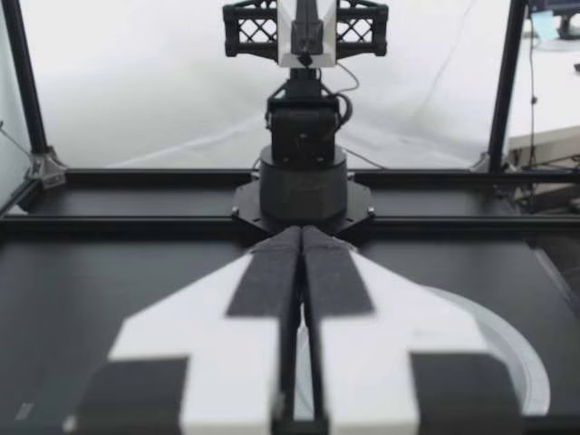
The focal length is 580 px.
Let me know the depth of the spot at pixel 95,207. In this image, the depth of the spot at pixel 95,207 is roughly 34.2 in.
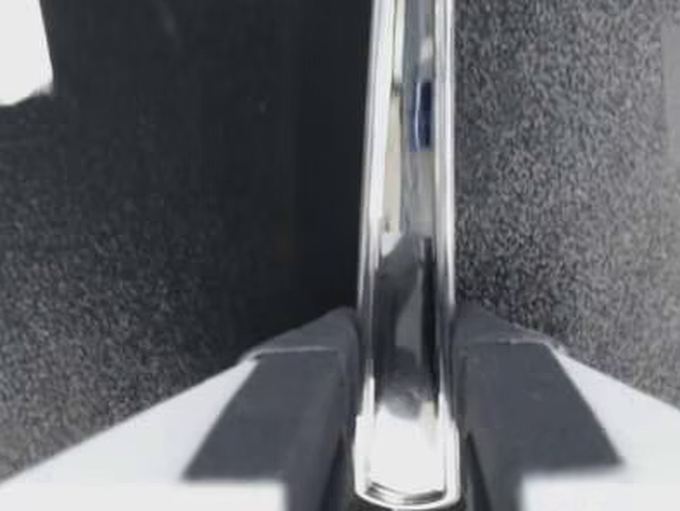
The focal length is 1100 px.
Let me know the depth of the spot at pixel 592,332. In this image, the depth of the spot at pixel 592,332 is roughly 6.9 in.
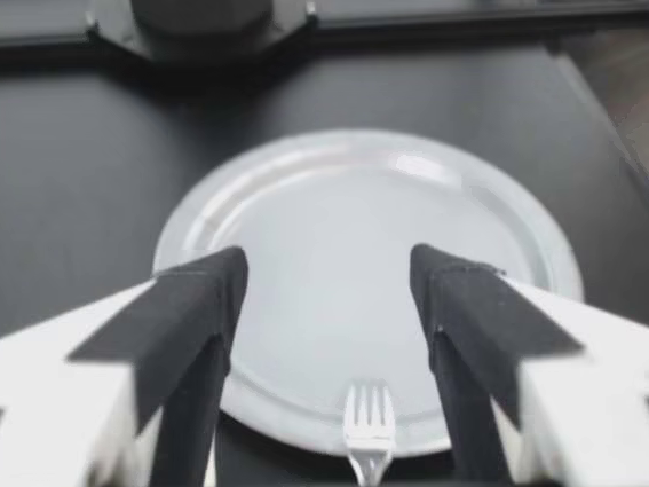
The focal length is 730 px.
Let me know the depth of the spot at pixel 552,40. In this image, the depth of the spot at pixel 552,40 is roughly 25.7 in.
